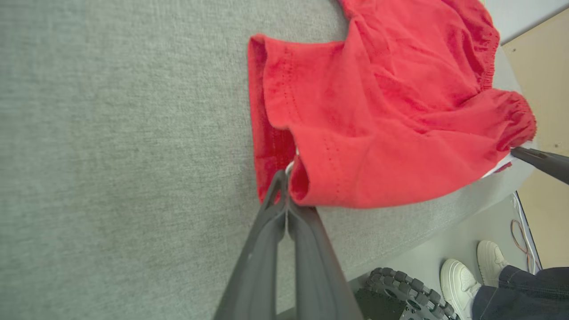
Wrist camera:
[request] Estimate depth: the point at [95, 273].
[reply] Measured from the camera, the point at [95, 273] is 89 mm away.
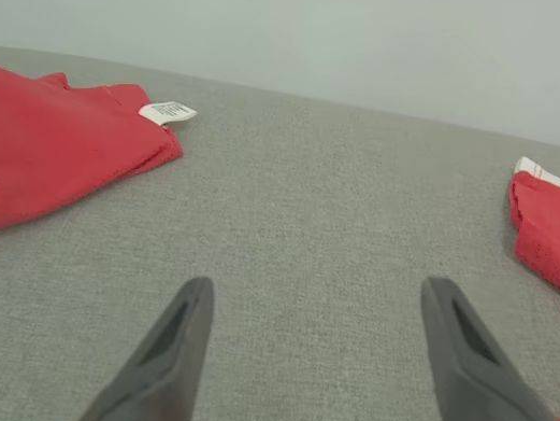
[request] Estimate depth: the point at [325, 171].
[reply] Measured from the camera, the point at [325, 171] is 345 mm away.
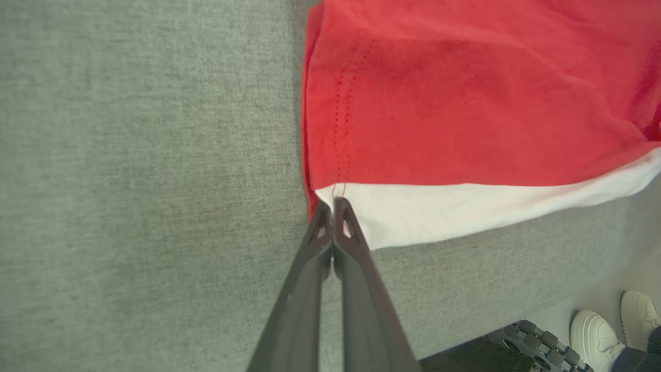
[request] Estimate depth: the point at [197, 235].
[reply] Measured from the camera, the point at [197, 235] is 84 mm away.
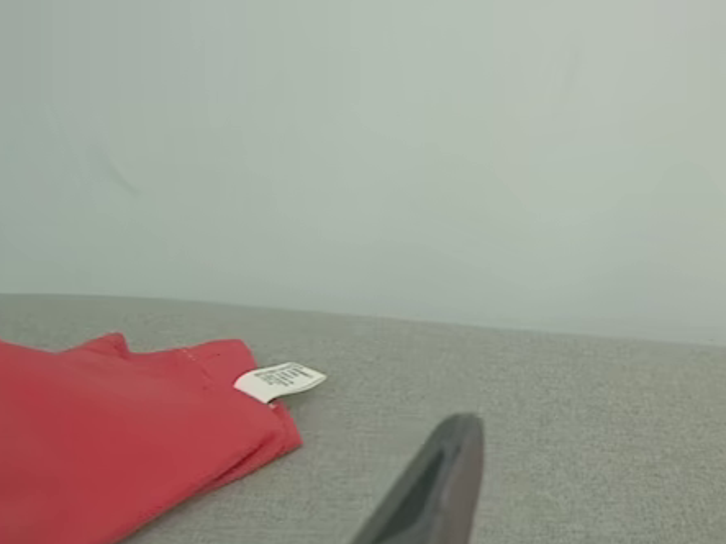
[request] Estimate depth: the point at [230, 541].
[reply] Measured from the camera, the point at [230, 541] is 300 mm away.
